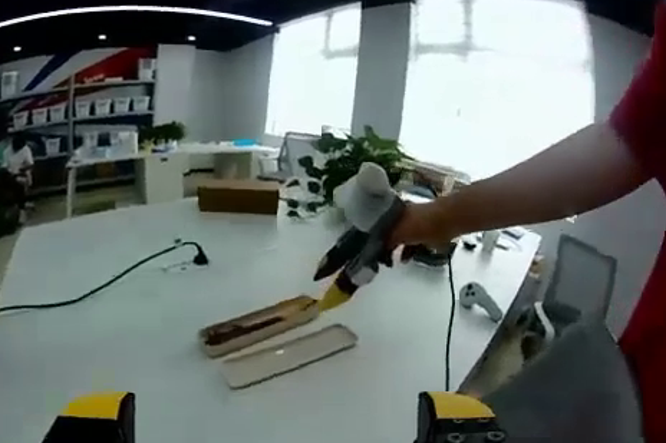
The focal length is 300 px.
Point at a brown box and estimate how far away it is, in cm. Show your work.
Position in the image: (220, 195)
Edges: (198, 194), (277, 198)
Size in pixels = sqrt((277 - 198)^2 + (198 - 194)^2) = 79 px
Real size: about 29.3 cm
Distance = focal length * real size / size in pixels = 300 * 29.3 / 79 = 111.3 cm
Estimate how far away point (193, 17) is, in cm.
411.2
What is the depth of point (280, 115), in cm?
435.6
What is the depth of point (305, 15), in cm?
344.8
